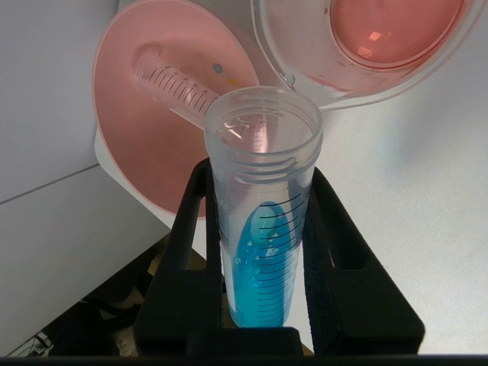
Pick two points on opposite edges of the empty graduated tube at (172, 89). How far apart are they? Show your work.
Real span ≈ 2.7 cm
Endpoints: (164, 104), (183, 73)
Span in the image = √((183 − 164)² + (104 − 73)²) = 36 px
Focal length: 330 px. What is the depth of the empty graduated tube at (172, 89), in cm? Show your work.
Depth = focal length × real span / span in the image = 330 × 2.7 / 36 = 24.8 cm
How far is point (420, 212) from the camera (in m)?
0.235
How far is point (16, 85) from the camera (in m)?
0.272
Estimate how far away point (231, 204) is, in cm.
10.6
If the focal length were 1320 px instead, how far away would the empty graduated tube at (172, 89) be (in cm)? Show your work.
Depth = focal length × real span / span in the image = 1320 × 2.7 / 36 = 99.0 cm
